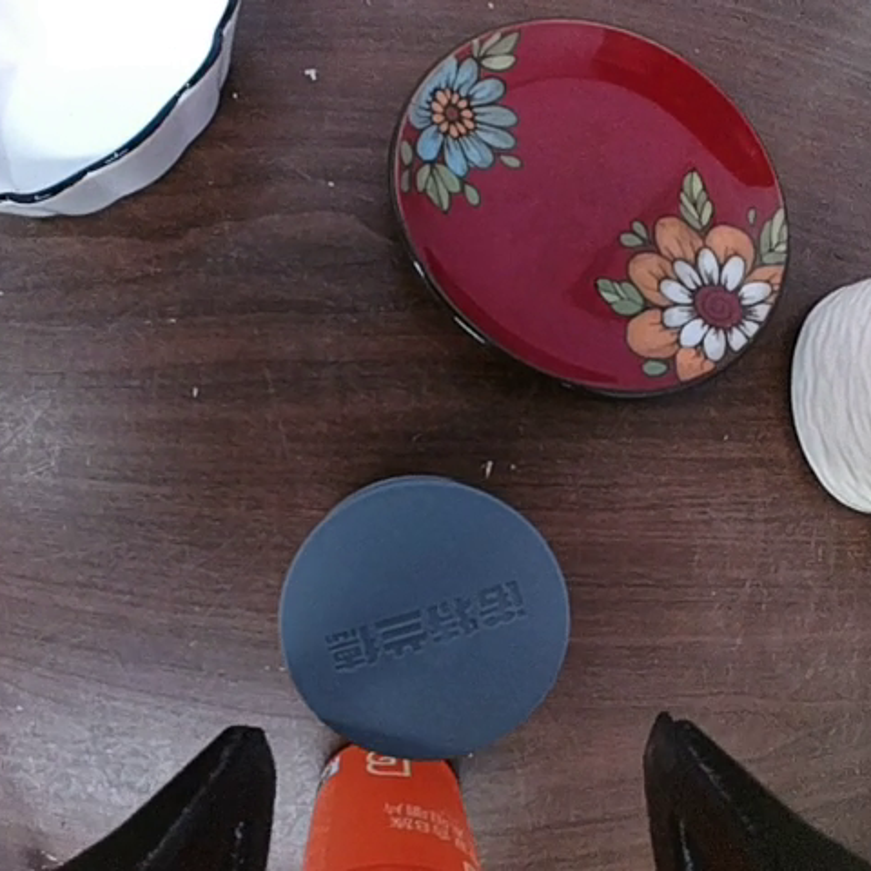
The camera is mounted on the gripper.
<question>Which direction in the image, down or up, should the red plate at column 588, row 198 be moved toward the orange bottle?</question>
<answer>Down.</answer>
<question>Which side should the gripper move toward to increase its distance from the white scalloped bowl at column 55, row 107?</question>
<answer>Right.</answer>
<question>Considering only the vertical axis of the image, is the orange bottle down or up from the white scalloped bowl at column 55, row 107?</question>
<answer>Down.</answer>
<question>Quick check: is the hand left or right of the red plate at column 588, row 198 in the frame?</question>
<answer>Left.</answer>
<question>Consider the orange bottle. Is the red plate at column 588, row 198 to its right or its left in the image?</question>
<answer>Right.</answer>
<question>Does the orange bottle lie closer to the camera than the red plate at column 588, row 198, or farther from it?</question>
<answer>Closer.</answer>
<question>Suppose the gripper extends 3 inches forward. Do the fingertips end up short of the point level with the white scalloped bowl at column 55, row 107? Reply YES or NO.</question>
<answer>YES.</answer>
